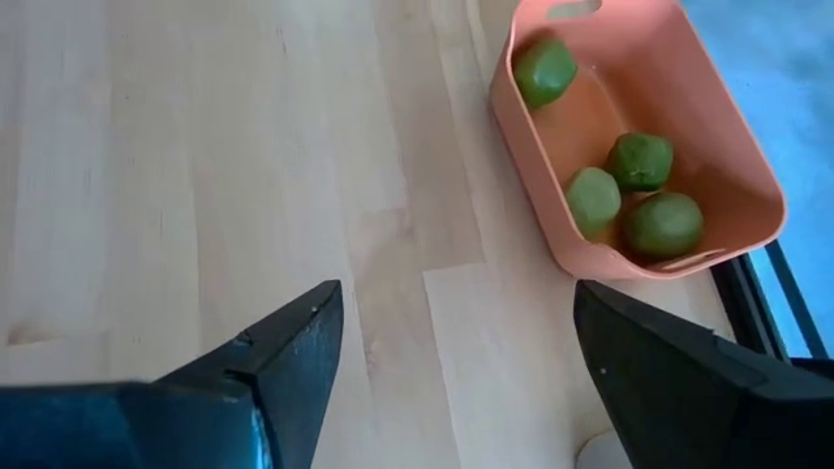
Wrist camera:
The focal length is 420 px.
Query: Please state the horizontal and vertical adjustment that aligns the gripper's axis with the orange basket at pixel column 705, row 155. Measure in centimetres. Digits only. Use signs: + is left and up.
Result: -20.2, +0.1
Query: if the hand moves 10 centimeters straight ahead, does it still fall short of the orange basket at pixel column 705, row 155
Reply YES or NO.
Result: YES
